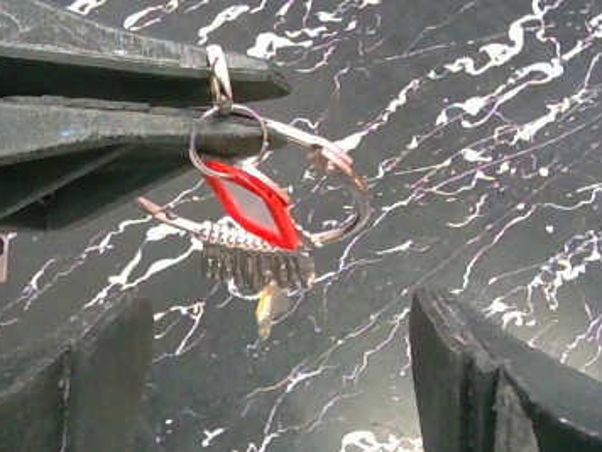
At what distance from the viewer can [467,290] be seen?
18.55 inches

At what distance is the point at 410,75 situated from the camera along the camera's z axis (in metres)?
0.560

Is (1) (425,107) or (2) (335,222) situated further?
(1) (425,107)

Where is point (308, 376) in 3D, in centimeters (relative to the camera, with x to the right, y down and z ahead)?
(0.5, 10.3, 45.4)

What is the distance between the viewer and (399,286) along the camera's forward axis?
0.477 m

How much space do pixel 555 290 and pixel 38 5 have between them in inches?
16.13

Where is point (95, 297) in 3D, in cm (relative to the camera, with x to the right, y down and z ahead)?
(-15.2, 5.3, 49.6)

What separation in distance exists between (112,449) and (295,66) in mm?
487

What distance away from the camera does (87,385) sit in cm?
10.7

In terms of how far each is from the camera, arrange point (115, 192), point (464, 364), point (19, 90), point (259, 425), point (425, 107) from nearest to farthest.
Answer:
point (464, 364) < point (19, 90) < point (115, 192) < point (259, 425) < point (425, 107)

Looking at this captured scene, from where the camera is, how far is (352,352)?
459mm

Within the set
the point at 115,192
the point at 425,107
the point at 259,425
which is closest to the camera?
the point at 115,192

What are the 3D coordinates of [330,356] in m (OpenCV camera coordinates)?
(0.021, 0.090, 0.460)

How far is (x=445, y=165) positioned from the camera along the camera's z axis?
0.518 meters

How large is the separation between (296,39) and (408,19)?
0.331 feet

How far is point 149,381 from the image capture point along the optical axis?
18.22 inches

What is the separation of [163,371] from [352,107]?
0.257m

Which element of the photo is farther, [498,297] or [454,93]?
[454,93]

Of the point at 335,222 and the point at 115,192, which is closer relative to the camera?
the point at 115,192

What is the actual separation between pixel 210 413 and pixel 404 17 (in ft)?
1.227

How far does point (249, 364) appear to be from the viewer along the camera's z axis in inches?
18.18

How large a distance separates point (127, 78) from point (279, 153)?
0.383 meters

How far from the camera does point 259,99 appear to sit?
170 mm
